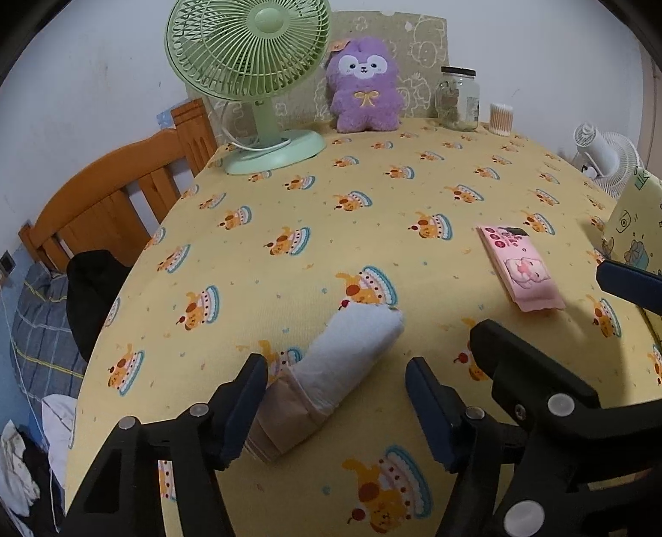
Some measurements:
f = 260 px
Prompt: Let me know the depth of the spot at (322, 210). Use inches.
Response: 9.5in

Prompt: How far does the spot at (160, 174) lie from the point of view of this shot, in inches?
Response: 20.5in

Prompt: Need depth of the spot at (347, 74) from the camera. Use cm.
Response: 39.5cm

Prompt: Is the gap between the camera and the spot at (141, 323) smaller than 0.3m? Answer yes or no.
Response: yes

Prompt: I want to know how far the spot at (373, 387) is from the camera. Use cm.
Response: 11.7cm

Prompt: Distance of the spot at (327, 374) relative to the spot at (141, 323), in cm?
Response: 16.1cm

